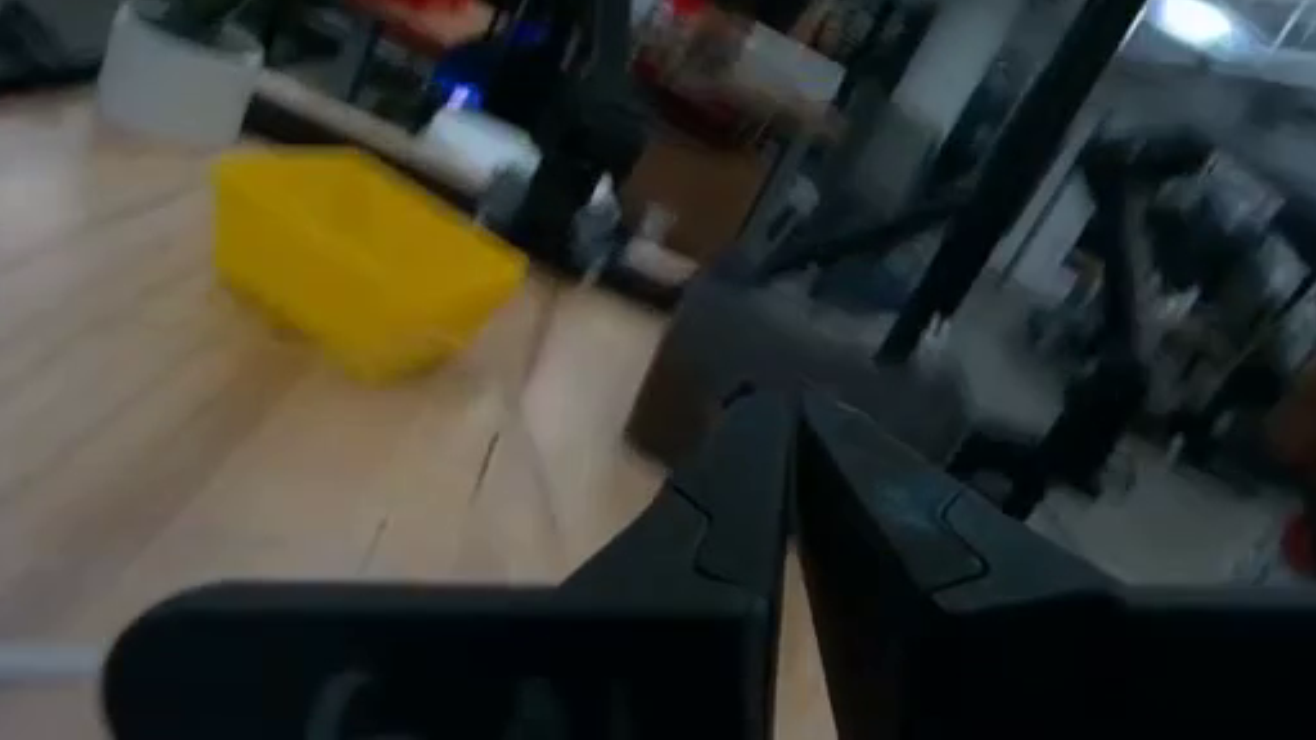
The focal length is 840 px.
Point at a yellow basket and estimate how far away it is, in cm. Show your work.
Pixel: (345, 250)
Opposite edges: (217, 171), (472, 336)
Span in pixels = sqrt((472 - 217)^2 + (336 - 171)^2) = 304 px
Actual span: about 16.4 cm
Depth = focal length * actual span / span in pixels = 840 * 16.4 / 304 = 45.3 cm
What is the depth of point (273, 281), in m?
0.452
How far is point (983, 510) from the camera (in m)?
0.072
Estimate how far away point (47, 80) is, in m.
0.587
